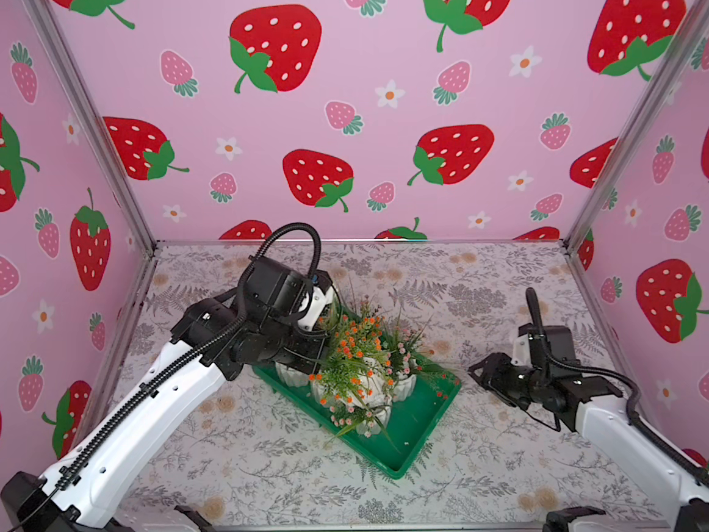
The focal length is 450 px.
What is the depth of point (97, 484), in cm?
40.5
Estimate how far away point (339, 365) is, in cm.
64.1
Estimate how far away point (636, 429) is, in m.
0.532
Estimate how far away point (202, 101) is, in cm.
95.8
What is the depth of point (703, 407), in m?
0.814
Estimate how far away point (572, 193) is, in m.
1.155
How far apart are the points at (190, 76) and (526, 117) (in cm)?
73.7
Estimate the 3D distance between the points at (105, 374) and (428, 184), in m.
0.905
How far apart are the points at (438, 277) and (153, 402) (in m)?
0.866
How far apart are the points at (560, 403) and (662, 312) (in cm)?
47.9
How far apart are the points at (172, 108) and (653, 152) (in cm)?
104.0
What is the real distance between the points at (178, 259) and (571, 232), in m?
1.087
